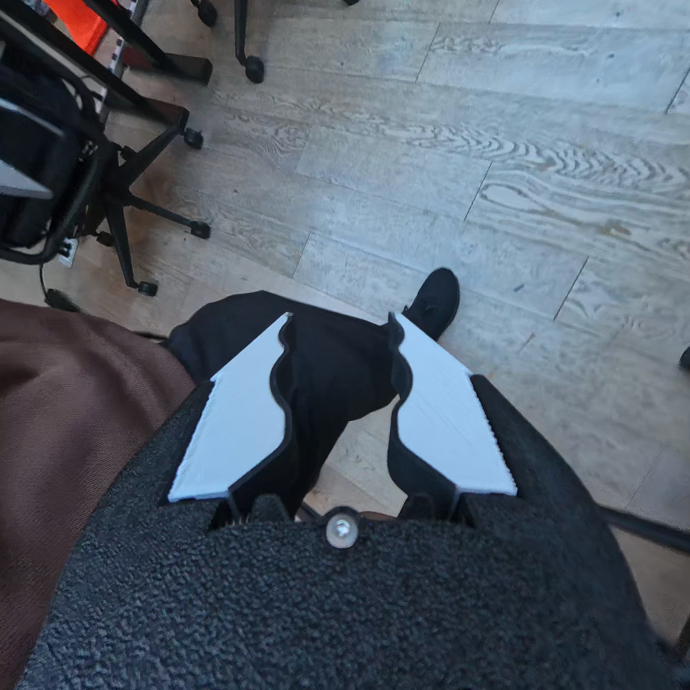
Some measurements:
Report the depth difference of the spot at <218, 92> with respect to the spot at <263, 355>. I need it in millimeters. Number only. Answer: 1045
Depth to the spot at <682, 432>, please. I need it in millimeters. Number only. Answer: 623
Give the depth of the spot at <185, 234> relative to the camera. I need it in millimeters. Number only. Answer: 1213
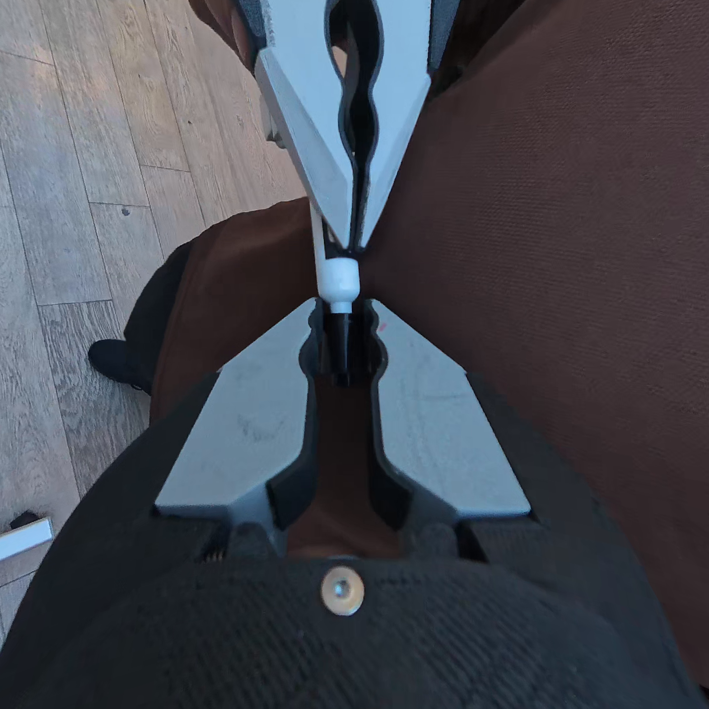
Report the depth difference of the spot at <122, 69> with respect to the spot at <572, 472>. I need it in millimeters. Number only. Answer: 1091
Depth to the spot at <217, 21>, please. I need it in millimeters. Number only. Answer: 147
Give the depth of the spot at <22, 241> relative to the camera. I need it in millimeters. Number only. Answer: 899
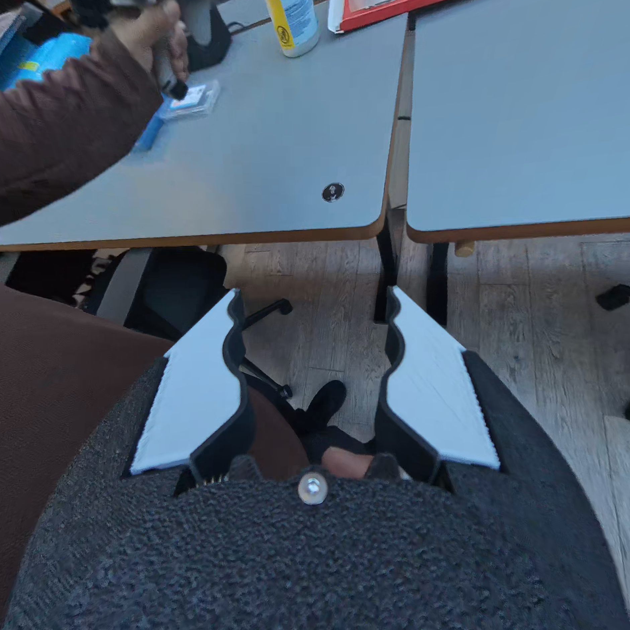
Report the depth difference of the spot at <485, 258> with respect to the spot at <331, 38>. I need it in millimeters. Number only. Answer: 566
Depth to the spot at <299, 560>, please. I need it in millimeters. Number only. Answer: 42
Give the depth of the spot at <319, 381> relative to the camera. I need it in millimeters. Number only. Answer: 1162
